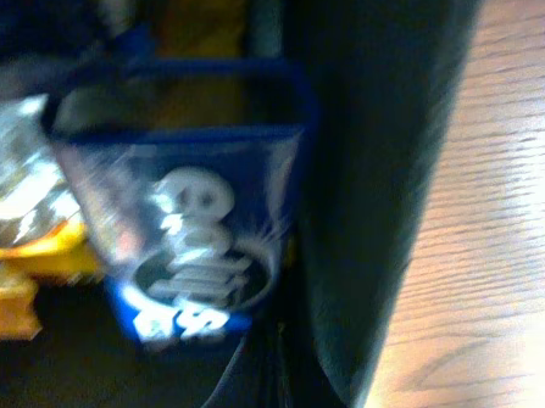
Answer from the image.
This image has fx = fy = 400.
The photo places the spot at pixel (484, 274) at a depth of 191 mm.
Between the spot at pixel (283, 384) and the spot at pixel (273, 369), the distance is 5 mm.
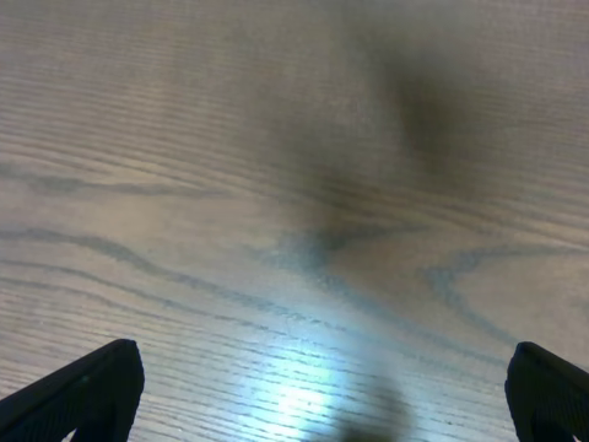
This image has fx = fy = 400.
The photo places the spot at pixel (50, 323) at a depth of 305 mm.
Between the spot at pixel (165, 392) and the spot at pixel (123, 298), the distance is 73 mm.
